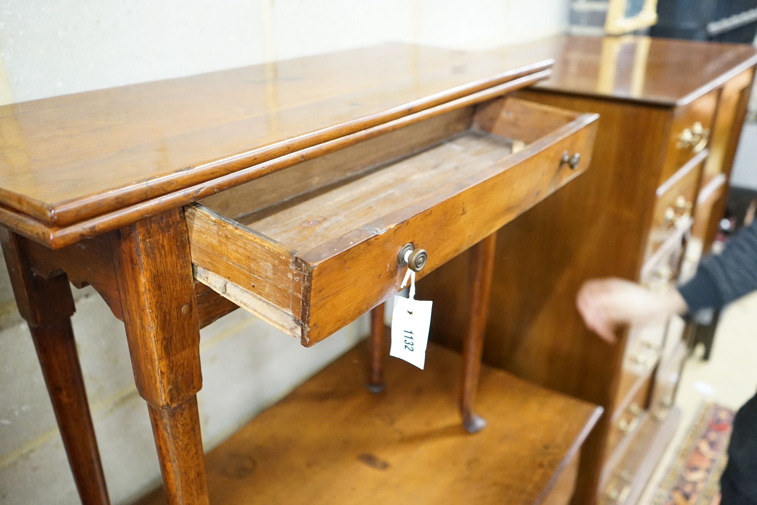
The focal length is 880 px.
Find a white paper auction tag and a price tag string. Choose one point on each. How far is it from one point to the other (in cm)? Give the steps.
White paper auction tag: pixel (410, 326), depth ≈ 79.3 cm
Price tag string: pixel (409, 276), depth ≈ 77.3 cm
Gap in the image plane ≈ 4.6 cm
Depth gap = 79.3 − 77.3 = 2.0 cm
Distance = √(gap in the image plane² + depth gap²) = √(4.6² + 2.0²) = 5.0 cm
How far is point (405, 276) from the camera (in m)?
0.77
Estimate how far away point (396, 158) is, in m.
1.03
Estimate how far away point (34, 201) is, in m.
0.63
